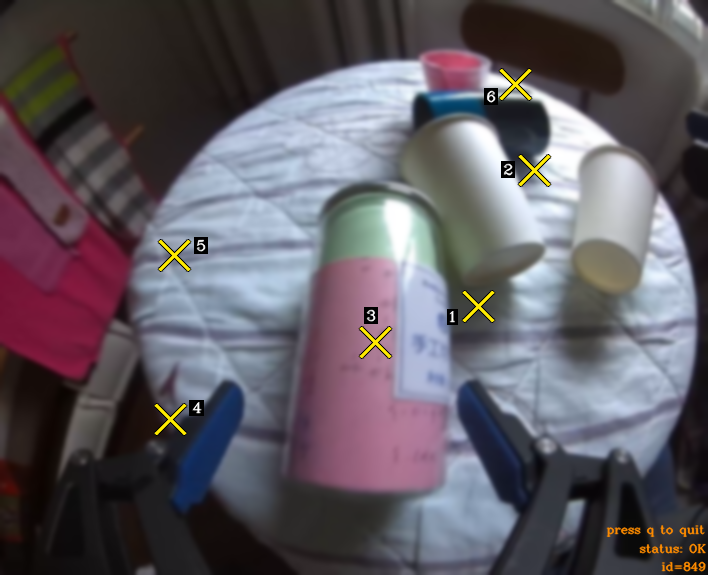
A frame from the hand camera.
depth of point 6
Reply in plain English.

30.3 cm.

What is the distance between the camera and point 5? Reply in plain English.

That's 22.5 cm.

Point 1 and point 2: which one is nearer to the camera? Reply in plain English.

Point 1 is in front.

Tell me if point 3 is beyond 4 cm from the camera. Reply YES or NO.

YES

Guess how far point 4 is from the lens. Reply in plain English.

That's 16.1 cm.

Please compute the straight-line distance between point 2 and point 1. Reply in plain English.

roughly 14.9 cm

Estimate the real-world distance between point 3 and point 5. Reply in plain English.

Close to 20.8 cm.

